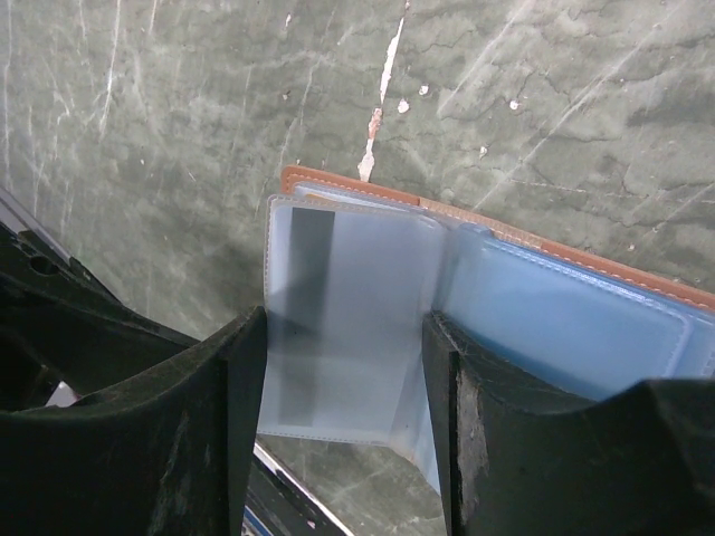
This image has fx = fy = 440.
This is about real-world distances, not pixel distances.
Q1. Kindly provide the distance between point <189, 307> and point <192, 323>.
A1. 1.0 cm.

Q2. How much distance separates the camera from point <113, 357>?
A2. 16.5 cm.

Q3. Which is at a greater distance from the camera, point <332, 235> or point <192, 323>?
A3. Point <192, 323>.

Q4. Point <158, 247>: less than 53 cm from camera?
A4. Yes.

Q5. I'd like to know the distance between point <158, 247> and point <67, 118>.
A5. 12.1 cm.

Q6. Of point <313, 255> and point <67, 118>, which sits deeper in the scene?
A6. Point <67, 118>.

